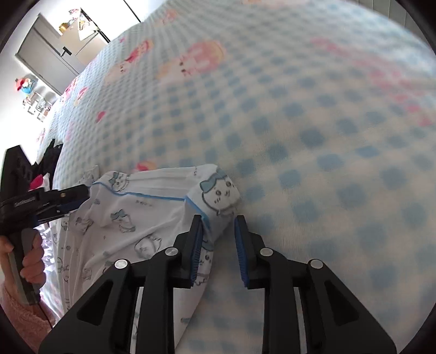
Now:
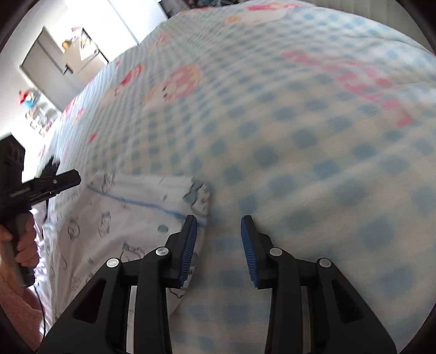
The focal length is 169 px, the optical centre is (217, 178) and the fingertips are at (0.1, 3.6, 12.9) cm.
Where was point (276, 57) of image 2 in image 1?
[305, 42]
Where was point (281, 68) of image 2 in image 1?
[312, 54]
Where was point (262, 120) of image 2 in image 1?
[302, 104]
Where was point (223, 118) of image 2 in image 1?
[258, 97]
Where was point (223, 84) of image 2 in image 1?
[251, 63]
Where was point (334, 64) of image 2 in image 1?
[361, 58]
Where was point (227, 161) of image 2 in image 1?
[267, 139]
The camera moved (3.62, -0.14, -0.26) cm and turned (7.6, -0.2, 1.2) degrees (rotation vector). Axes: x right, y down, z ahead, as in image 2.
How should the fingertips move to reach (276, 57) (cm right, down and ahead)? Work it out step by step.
In image 1: (305, 42)
Lens distortion: too large to triangulate
Depth ≈ 17.1 cm
Right of the camera ≈ 7.9 cm
Down from the camera ≈ -16.1 cm
From the fingertips = (right, down, depth) − fingertips = (7.9, -16.1, 17.1) − (0.1, 3.6, 12.9) = (7.8, -19.7, 4.2) cm
Is that point where the fingertips would close? no
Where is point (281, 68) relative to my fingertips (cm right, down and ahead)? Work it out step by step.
In image 1: (312, 54)
Lens distortion: too large to triangulate
Depth ≈ 15.6 cm
Right of the camera ≈ 7.5 cm
Down from the camera ≈ -12.8 cm
From the fingertips = (right, down, depth) − fingertips = (7.5, -12.8, 15.6) − (0.1, 3.6, 12.9) = (7.4, -16.4, 2.7) cm
Is that point where the fingertips would close? no
